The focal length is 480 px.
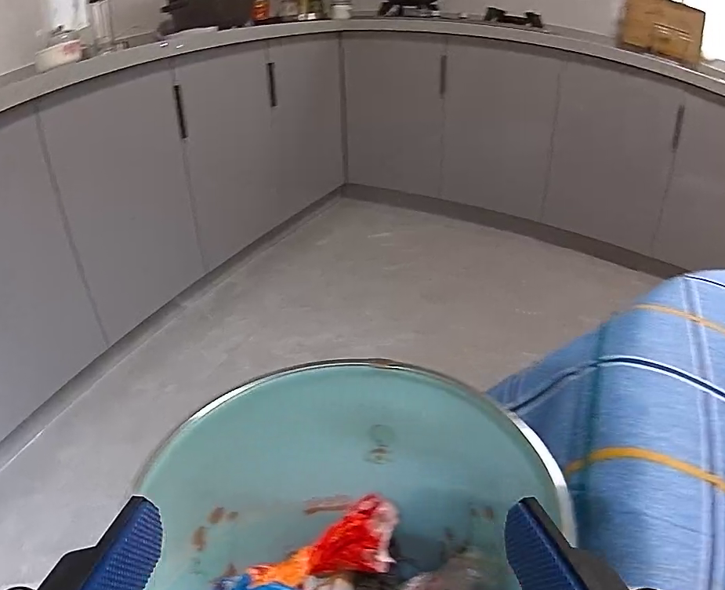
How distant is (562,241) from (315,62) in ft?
3.655

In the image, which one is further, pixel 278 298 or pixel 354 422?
pixel 278 298

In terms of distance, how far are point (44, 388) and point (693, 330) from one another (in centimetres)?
121.0

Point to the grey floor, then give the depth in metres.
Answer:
[253, 299], 1.448 metres

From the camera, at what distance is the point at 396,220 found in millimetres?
1892

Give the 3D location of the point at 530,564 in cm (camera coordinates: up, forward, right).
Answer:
(-5.8, 9.1, 3.9)

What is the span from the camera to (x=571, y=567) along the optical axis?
7.7cm

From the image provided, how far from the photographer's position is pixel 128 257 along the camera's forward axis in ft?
3.698

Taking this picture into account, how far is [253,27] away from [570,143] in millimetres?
1094

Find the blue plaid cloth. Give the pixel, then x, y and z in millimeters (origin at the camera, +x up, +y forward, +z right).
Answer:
[684, 487], at (-87, 189, 164)

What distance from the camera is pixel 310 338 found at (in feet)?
4.234

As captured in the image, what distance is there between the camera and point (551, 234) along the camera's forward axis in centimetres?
174.5

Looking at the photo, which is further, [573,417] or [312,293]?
[312,293]

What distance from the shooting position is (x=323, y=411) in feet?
0.992

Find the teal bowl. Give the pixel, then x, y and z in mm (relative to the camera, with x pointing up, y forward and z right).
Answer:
(253, 444), at (-93, 290, -69)

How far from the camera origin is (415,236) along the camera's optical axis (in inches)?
70.28

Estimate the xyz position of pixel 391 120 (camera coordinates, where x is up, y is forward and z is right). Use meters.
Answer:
(0.687, 1.815, 0.119)

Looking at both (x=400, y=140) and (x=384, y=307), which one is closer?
(x=384, y=307)

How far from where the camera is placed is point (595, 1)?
5.325 feet

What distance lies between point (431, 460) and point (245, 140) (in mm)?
1322
